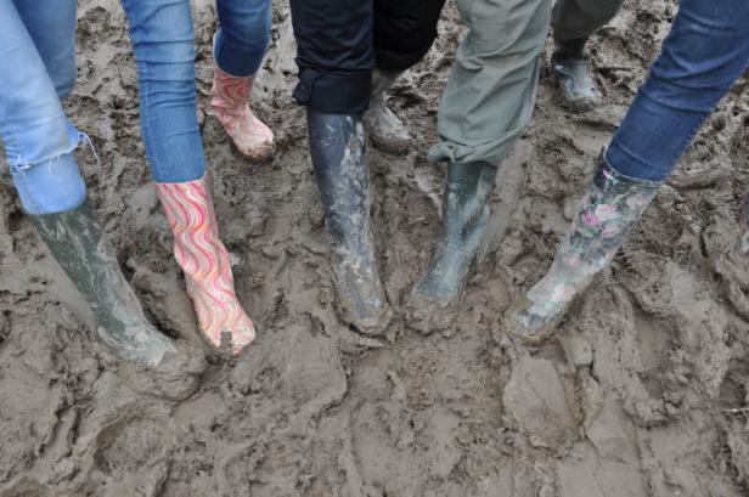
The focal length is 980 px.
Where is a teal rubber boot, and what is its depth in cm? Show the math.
Pixel: (455, 242)
Edge pixels: (423, 332), (482, 163)
Apparent size = sqrt((482 - 423)**2 + (332 - 163)**2) = 179 px
Actual size ~ 34.7 cm
Distance from the camera = focal length * actual size / apparent size = 980 * 34.7 / 179 = 190.0 cm
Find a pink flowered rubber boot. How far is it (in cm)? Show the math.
Pixel: (580, 252)
Edge pixels: (519, 339), (634, 179)
Apparent size = sqrt((634 - 519)**2 + (339 - 179)**2) = 197 px
Actual size ~ 35.7 cm
Distance from the camera = focal length * actual size / apparent size = 980 * 35.7 / 197 = 177.6 cm
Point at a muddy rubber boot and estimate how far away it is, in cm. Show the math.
Pixel: (348, 218)
Edge pixels: (331, 116), (367, 332)
Apparent size = sqrt((367 - 331)**2 + (332 - 116)**2) = 219 px
Actual size ~ 41.6 cm
Distance from the camera = focal length * actual size / apparent size = 980 * 41.6 / 219 = 186.2 cm
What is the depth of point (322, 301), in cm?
192.9
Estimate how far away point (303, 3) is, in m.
1.616
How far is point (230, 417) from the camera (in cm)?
178.5
